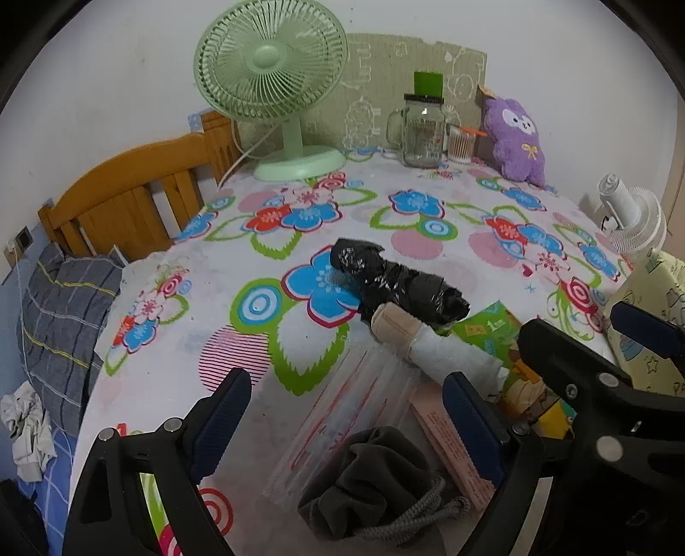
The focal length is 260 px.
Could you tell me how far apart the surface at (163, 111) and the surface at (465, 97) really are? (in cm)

It comes to 71.4 cm.

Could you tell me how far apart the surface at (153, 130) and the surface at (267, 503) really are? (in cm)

It comes to 76.2 cm.

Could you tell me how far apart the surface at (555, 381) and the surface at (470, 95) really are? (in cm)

It comes to 64.2 cm.

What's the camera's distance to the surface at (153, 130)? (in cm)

42.5 cm or so.

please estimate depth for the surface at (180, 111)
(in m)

Looks like 0.412 m.

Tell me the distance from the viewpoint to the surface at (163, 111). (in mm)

Close to 398 mm.

